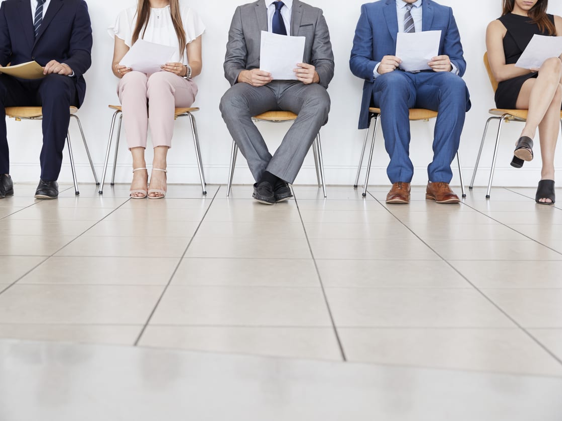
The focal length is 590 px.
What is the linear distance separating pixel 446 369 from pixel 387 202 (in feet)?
5.79

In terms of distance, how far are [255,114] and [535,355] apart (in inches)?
78.3

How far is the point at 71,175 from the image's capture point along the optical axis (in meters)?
3.31

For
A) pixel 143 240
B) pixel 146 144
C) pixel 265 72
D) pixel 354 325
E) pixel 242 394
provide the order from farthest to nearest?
pixel 146 144 > pixel 265 72 > pixel 143 240 > pixel 354 325 > pixel 242 394

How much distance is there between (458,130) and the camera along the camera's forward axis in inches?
104

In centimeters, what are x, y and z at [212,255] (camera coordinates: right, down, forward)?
(-18, 12, 156)

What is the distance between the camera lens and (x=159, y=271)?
139 centimetres

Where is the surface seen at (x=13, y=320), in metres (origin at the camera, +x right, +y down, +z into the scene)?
(-0.48, 0.20, 1.04)

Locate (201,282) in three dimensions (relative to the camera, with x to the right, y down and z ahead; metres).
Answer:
(-0.17, 0.16, 1.30)

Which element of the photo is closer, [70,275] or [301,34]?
[70,275]

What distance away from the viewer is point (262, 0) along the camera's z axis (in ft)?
9.44

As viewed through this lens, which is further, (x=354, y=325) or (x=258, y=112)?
(x=258, y=112)

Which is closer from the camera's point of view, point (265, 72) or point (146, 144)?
point (265, 72)

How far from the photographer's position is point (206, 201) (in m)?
2.63

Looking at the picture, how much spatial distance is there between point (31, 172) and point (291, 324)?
108 inches

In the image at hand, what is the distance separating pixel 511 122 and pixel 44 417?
3232 millimetres

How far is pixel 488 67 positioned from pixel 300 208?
1389 mm

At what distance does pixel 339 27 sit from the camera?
324 cm

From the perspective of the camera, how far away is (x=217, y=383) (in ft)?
2.61

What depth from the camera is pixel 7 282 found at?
1.29 m

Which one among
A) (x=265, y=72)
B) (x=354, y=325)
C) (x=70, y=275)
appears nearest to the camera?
(x=354, y=325)

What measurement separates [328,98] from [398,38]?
0.43 metres

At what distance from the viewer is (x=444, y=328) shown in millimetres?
1024
